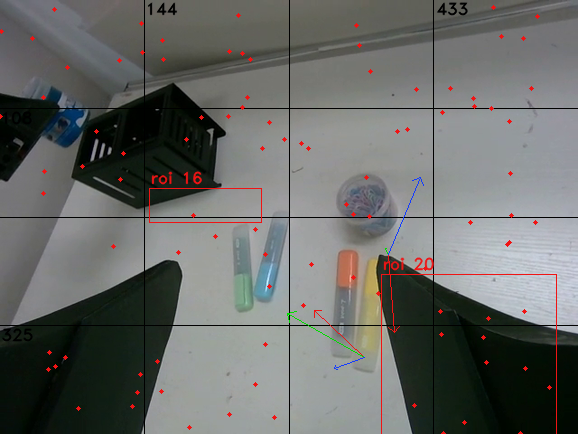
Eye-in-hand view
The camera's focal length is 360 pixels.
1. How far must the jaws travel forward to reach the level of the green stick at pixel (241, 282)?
Estimated 15.7 centimetres.
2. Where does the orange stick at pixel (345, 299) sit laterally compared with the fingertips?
Around 6.7 centimetres right.
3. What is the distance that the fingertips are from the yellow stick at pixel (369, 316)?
I'd put it at 26.4 centimetres.
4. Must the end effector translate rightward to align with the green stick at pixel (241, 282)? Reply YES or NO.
NO
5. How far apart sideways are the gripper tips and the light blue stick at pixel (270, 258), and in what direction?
2.0 centimetres left, more or less.
